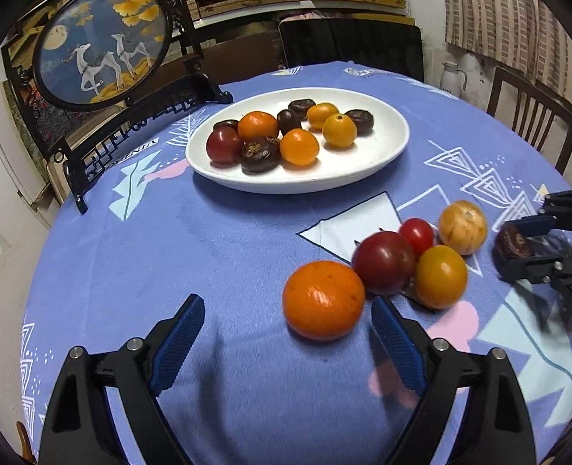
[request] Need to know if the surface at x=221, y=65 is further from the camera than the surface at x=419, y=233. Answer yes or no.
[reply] yes
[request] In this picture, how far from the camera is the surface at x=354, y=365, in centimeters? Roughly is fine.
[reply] ~11 cm
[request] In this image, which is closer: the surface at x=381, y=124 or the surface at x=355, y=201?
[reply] the surface at x=355, y=201
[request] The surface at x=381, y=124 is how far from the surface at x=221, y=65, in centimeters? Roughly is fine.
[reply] ~107 cm
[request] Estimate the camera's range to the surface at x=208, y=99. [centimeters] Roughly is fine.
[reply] ~47 cm
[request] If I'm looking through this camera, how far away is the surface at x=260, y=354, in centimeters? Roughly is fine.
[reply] ~12 cm
